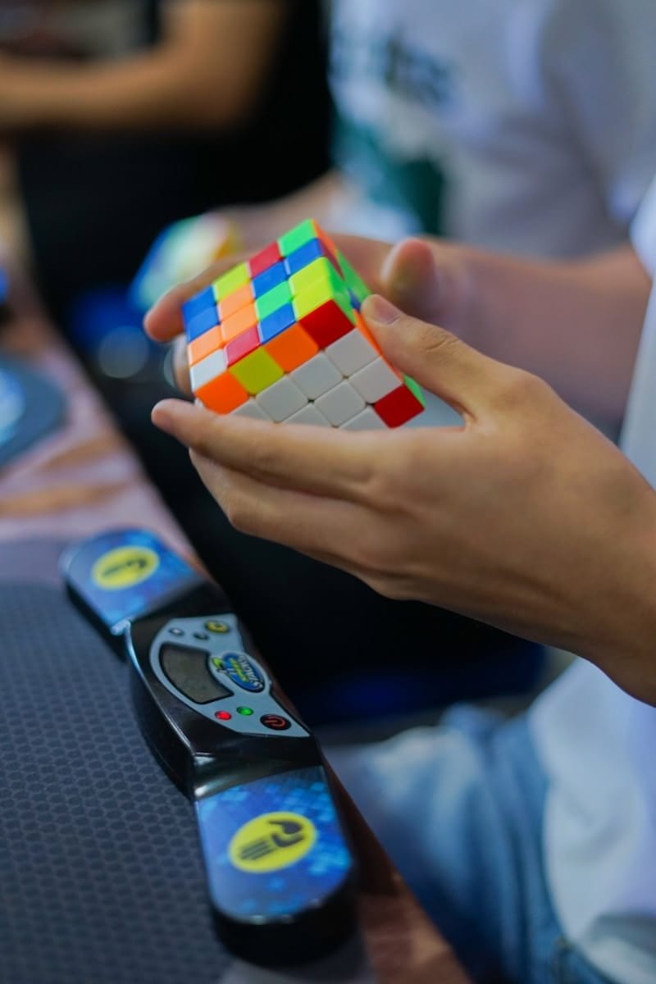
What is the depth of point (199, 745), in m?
0.370
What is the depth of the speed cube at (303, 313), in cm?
39.5
